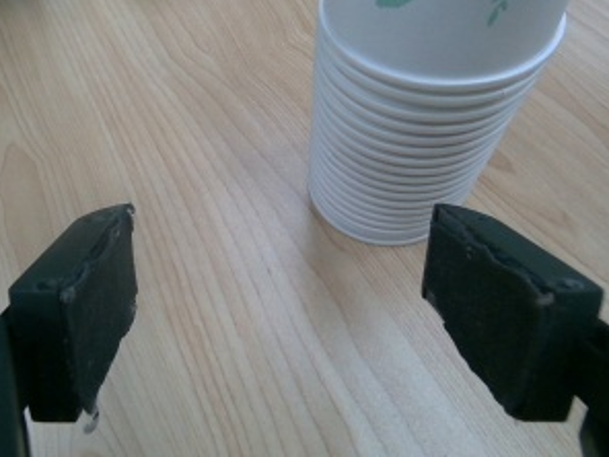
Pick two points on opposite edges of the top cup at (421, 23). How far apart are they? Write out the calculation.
Real size ≈ 6.0 cm
Edges: (328, 23), (558, 23)
Apparent size = 558 − 328 = 230 px
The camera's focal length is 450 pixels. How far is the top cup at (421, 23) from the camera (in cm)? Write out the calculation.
Distance = focal length × real size ÷ apparent size = 450 × 6.0 ÷ 230 = 11.7 cm
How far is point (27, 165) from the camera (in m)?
0.245
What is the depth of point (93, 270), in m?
0.076
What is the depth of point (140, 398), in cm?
17.5
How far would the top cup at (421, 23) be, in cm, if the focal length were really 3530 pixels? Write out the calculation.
Distance = focal length × real size ÷ apparent size = 3530 × 6.0 ÷ 230 = 92.1 cm
